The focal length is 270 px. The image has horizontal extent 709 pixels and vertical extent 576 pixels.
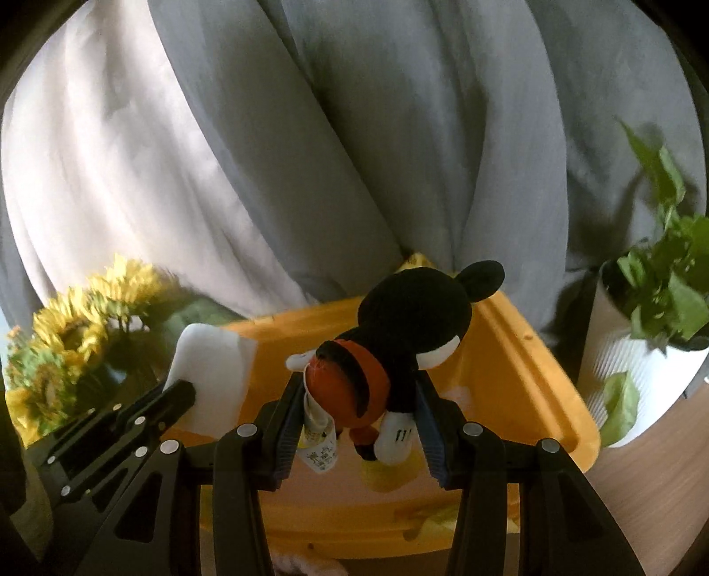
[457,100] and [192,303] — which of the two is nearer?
[457,100]

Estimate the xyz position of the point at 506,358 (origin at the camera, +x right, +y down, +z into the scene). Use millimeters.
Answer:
(102, 37, 166)

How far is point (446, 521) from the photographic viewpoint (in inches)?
2.84

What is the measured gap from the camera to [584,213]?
8.52 inches

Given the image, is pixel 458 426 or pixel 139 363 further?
pixel 139 363

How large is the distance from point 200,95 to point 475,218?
0.265m

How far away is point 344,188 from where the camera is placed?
0.194 m

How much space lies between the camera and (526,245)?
0.192m

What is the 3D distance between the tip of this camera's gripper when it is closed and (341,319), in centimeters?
11.6

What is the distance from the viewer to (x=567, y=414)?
0.328ft

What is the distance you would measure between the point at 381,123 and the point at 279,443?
207 mm

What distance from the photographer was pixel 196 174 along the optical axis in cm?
23.7

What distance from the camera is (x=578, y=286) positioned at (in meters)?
0.274

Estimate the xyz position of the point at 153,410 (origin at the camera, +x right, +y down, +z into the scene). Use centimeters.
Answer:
(-10.8, 5.5, 10.5)

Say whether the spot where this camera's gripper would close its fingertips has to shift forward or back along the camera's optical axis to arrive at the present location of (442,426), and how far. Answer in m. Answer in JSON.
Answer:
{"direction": "back", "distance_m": 0.055}

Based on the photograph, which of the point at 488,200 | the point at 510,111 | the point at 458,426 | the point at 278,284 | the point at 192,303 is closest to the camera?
the point at 458,426

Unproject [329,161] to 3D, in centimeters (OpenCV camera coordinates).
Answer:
(-2.1, -10.4, 17.8)

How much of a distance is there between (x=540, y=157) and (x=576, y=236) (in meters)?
0.173

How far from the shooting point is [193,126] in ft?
0.717

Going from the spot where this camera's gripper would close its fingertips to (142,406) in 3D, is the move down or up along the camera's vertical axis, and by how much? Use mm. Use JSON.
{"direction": "down", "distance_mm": 20}

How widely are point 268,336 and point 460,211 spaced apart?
0.212 m

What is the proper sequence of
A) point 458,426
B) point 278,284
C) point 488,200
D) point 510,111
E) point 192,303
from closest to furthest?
point 458,426 < point 510,111 < point 488,200 < point 192,303 < point 278,284

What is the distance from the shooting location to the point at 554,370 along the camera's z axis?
125 millimetres

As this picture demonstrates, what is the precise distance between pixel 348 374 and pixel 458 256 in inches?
7.44

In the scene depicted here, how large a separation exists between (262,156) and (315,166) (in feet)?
0.146

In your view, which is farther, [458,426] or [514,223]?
[514,223]

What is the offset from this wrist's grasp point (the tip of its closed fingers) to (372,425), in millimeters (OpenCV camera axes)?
(5, 15, -21)
